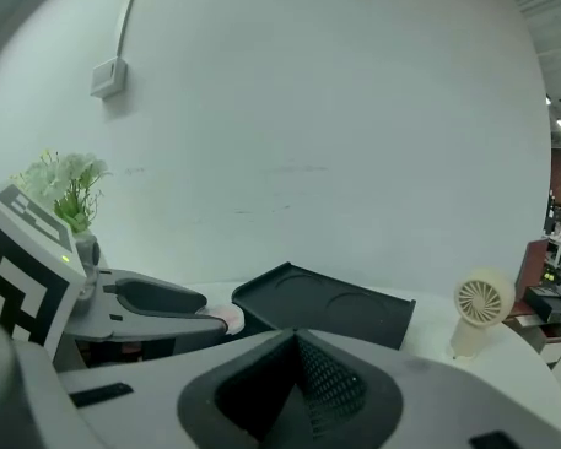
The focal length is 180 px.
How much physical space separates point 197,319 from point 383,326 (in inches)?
8.12

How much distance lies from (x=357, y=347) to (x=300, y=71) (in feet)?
1.70

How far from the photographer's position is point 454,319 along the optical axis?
0.24 m

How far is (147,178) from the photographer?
419 mm

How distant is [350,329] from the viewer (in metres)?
0.20

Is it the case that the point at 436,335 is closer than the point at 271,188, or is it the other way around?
the point at 436,335

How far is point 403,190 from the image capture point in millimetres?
437

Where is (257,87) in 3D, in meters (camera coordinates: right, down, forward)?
(-0.058, -0.316, 0.384)

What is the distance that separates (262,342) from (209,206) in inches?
15.72

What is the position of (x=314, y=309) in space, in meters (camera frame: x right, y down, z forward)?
(0.047, 0.120, 0.241)

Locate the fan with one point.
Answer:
(478, 302)

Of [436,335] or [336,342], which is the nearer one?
[336,342]

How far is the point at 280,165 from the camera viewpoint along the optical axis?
1.383 ft

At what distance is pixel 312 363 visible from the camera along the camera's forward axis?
0.08m

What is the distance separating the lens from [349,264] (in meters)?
0.47

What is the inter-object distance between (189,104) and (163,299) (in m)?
0.43

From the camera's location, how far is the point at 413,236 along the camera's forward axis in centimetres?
46.5

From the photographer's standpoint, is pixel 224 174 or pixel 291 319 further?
pixel 224 174
